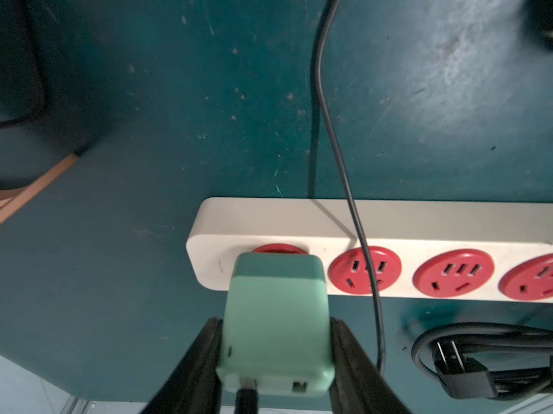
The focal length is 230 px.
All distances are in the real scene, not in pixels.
1. Any idea how far point (261, 89) is from point (243, 224)? No need to be exact. Tell me briefly.
approx 6 centimeters
2. How much more distant from the viewpoint is point (393, 345) than point (316, 147)? No need to be exact. Tell me briefly.
13 centimeters, approximately.
3. What's the camera's distance to point (261, 89)? No need to be exact. Tell me briefly.
Roughly 10 centimeters from the viewpoint.
4. What's the distance from my viewpoint to point (303, 92)? No need to be exact. Tell me briefly.
Close to 10 centimeters.
5. Is point (348, 286) more distant from the camera than 30 centimeters? (Y/N)
N.
6. I want to know how far point (243, 224) is from the camera. No need to be exact. Tell me briefly.
Roughly 12 centimeters.
7. Camera distance of point (346, 207)? No need to be exact. Tell me briefly.
I'd say 12 centimeters.
